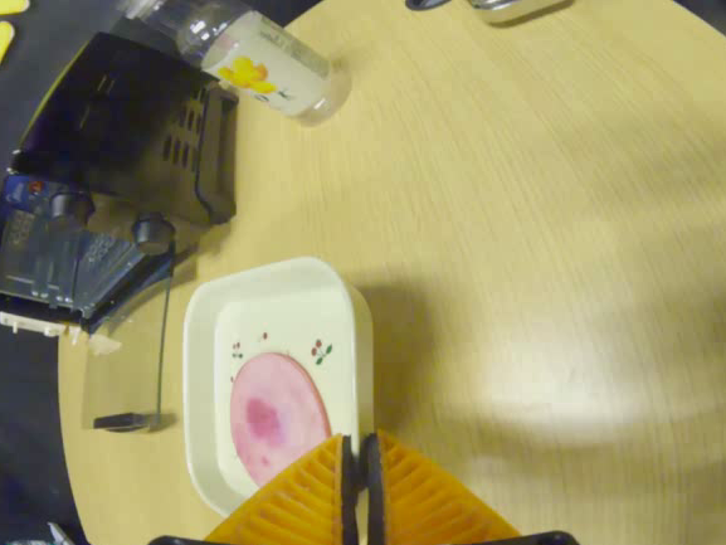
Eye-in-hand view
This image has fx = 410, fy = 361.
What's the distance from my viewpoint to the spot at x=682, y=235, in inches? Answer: Somewhere near 5in.
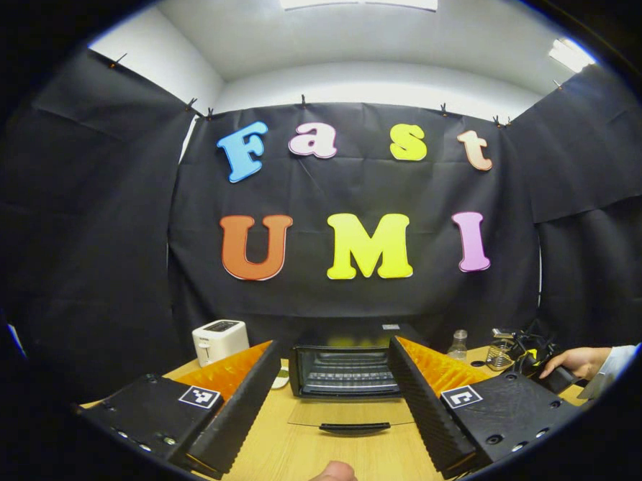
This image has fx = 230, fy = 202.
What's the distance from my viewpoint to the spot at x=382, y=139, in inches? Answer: Somewhere near 41in.
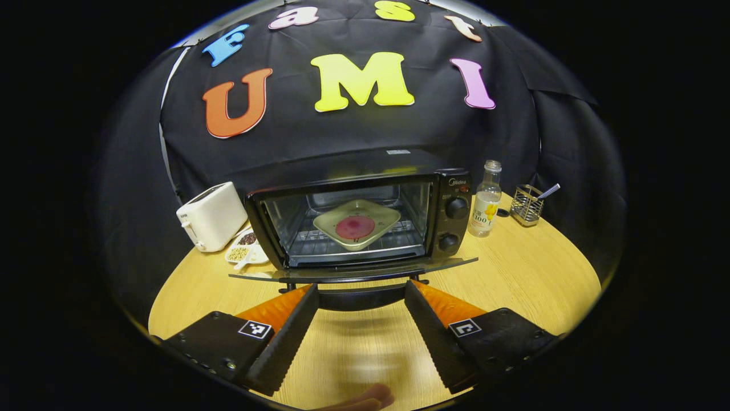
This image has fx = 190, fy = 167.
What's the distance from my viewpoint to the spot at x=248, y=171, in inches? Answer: Somewhere near 23in.
